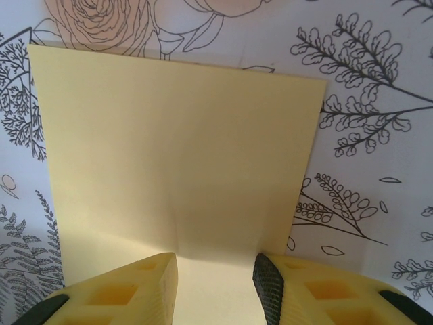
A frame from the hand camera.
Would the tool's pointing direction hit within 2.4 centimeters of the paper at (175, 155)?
no

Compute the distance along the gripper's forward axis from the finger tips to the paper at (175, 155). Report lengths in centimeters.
1

